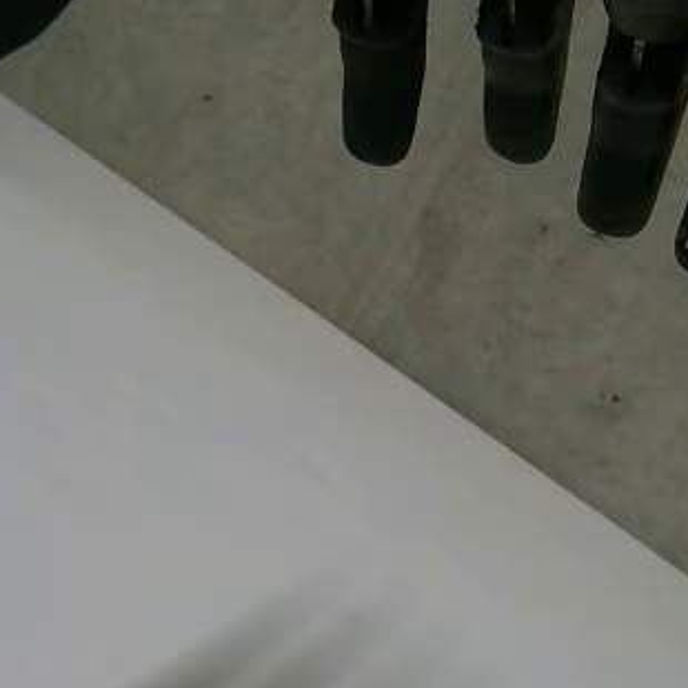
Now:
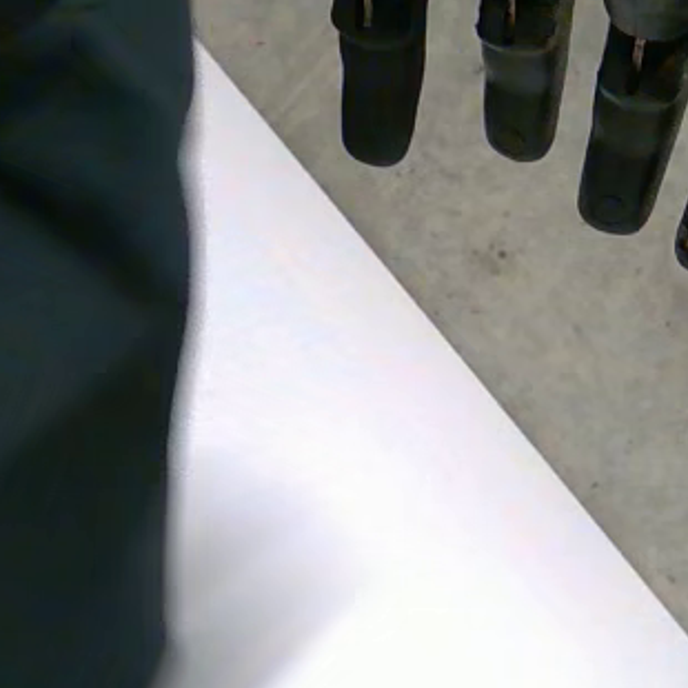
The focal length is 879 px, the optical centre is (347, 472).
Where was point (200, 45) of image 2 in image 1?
[262, 277]
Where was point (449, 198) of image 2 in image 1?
[545, 358]
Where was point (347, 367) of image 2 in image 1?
[503, 559]
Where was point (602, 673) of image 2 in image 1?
out of view
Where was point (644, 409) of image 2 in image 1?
out of view
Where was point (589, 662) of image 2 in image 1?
out of view
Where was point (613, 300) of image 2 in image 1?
out of view
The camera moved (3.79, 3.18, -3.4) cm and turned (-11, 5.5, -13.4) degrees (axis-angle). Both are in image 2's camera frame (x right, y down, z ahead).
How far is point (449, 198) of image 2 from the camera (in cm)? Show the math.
Same point in image 1: (545, 358)
Lens distortion: small
Without the rotation = (545, 358) rotated by (11, -5.5, 13.4) degrees = (506, 226)
Disparity in x = 506 - 449 = 57 px
Pixels from centre = 506 - 347 = 159 px
Depth = (focal length * move right - pixels from centre * move ahead) / disparity = (879 * 3.79 - 159 * (-3.4)) / 57 = (3331.41 - (-540.6)) / 57 = 3872.01 / 57 = 67.9 cm
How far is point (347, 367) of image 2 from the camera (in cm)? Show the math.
Same point in image 1: (503, 559)
Lens distortion: small
Without the rotation = (503, 559) rotated by (11, -5.5, 13.4) degrees = (413, 415)
Disparity in x = 413 - 347 = 66 px
Pixels from centre = 413 - 347 = 66 px
Depth = (focal length * move right - pixels from centre * move ahead) / disparity = (879 * 3.79 - 66 * (-3.4)) / 66 = (3331.41 - (-224.4)) / 66 = 3555.81 / 66 = 53.9 cm
